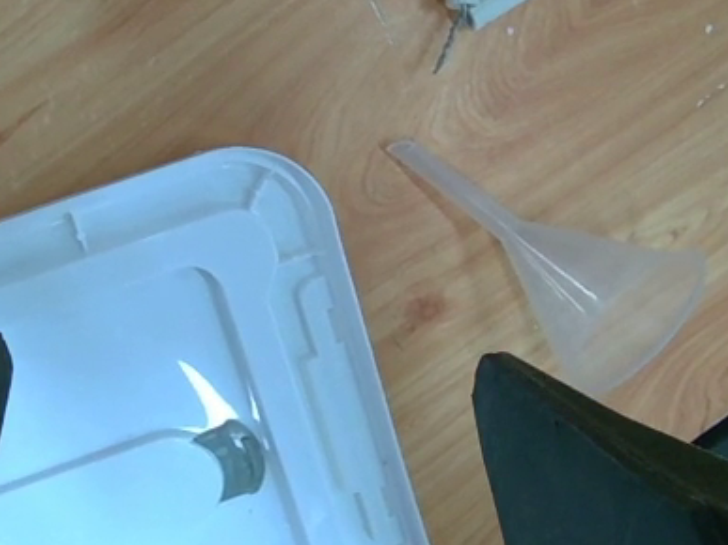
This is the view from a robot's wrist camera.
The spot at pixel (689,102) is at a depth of 31.3 centimetres.
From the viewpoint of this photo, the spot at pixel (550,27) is 29.1 centimetres away.
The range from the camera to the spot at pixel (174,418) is 27.7 centimetres.
